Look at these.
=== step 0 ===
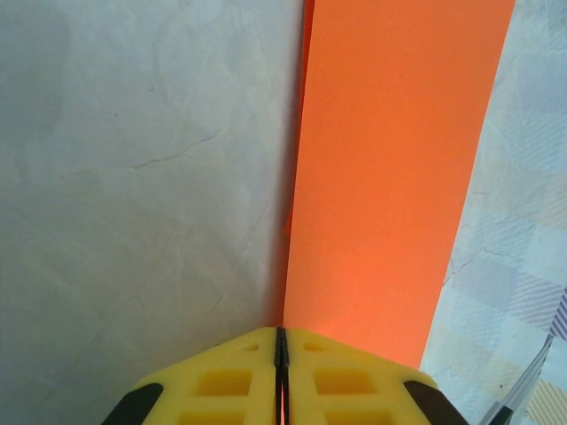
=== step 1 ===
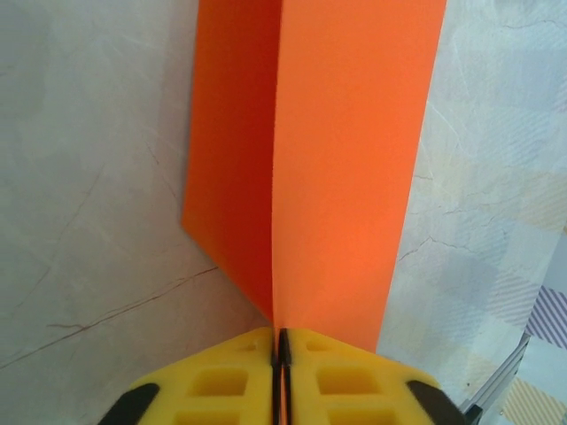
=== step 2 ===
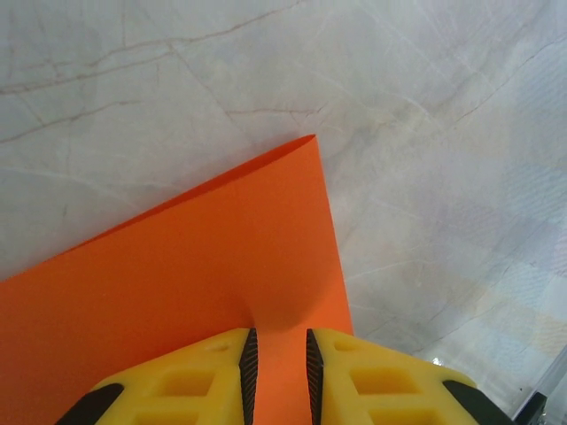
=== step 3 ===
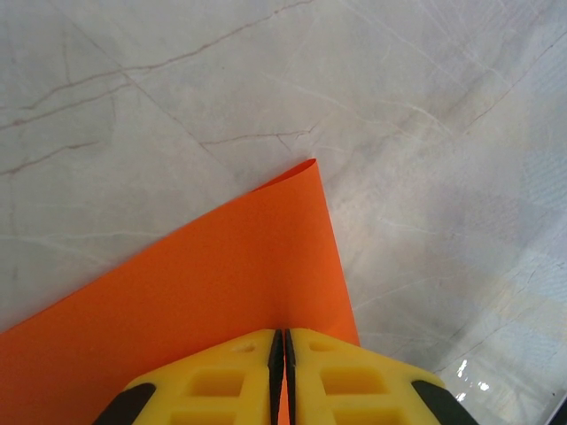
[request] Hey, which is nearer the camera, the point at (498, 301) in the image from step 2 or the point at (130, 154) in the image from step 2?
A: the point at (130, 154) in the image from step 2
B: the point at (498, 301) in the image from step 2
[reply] A
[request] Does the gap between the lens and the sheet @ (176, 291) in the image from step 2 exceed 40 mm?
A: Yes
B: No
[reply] A
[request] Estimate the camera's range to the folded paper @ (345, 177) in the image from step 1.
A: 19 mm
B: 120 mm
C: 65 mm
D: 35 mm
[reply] B
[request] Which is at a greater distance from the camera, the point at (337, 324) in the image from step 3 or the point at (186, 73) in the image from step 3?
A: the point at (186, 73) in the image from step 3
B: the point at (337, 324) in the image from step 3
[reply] B
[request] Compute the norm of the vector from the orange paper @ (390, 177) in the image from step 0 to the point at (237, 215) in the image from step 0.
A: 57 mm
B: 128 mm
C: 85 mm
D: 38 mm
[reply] A
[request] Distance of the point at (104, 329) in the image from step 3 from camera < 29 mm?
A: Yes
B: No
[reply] B
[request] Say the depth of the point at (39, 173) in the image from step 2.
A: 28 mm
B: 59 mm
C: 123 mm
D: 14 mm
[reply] B
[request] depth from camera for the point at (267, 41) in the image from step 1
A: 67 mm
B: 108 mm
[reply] A
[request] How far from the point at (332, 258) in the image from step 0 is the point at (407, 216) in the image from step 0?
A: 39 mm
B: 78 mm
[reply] A
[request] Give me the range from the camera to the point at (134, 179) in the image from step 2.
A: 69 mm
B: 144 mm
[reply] A
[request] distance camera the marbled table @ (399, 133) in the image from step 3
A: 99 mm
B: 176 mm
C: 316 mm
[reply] A
